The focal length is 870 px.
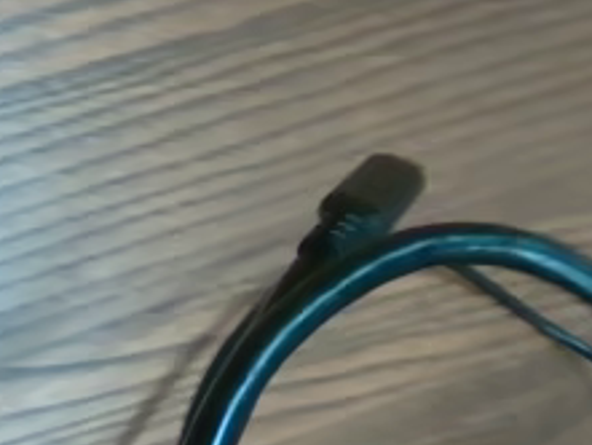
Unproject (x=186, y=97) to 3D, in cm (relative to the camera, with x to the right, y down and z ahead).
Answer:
(-4.0, -4.4, 31.1)

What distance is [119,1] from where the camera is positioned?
0.303m

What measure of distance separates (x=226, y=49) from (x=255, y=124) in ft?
0.096

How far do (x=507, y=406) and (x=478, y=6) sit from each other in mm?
171

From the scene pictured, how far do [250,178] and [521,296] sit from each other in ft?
0.446

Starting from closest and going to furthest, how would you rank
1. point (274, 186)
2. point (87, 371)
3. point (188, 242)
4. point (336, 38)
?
point (87, 371), point (188, 242), point (274, 186), point (336, 38)

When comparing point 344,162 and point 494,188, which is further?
point 494,188

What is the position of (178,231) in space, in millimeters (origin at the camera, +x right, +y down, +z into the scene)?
(-41, 3, 300)

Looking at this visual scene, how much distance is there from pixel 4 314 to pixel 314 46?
0.160 m

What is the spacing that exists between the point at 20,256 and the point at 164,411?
71mm

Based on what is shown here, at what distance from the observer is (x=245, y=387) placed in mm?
92

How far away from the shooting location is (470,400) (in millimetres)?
357

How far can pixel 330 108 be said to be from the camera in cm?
34.4

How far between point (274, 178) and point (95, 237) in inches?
2.94

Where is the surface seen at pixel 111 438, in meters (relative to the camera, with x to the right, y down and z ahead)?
(-0.060, 0.070, 0.274)

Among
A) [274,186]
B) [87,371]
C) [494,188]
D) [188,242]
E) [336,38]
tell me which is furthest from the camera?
[494,188]

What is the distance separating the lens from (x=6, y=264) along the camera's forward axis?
0.265m

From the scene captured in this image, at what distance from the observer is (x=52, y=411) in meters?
0.265

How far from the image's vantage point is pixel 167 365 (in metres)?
0.289

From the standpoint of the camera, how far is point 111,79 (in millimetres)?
296

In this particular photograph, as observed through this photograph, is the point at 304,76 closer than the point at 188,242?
No

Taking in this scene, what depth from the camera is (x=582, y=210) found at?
1.348 feet

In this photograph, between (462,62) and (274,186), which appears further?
(462,62)
